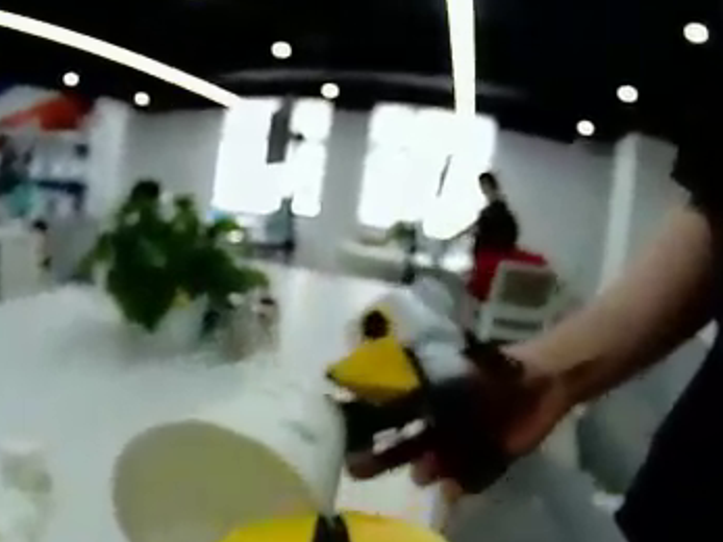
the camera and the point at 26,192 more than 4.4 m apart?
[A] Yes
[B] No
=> B
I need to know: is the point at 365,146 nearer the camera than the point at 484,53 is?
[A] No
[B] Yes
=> A
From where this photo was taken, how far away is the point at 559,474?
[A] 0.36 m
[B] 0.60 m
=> A
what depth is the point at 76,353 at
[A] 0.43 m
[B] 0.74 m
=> B
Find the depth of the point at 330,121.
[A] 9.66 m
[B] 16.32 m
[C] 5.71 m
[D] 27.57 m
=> C
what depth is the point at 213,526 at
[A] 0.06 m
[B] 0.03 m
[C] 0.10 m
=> C
